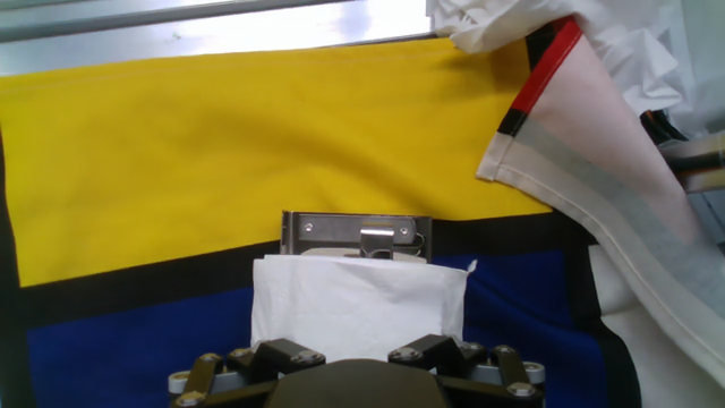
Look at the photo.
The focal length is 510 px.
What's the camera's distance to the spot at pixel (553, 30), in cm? Looks like 34.3cm.
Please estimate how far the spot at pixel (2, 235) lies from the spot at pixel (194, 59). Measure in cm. They're about 16.6cm apart.
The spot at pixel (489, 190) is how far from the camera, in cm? The spot at pixel (489, 190) sits about 36.1cm away.
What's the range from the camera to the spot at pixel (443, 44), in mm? Somewhere near 365mm.
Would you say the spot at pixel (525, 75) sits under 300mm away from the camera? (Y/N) N
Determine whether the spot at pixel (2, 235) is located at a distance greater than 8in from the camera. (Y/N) Y
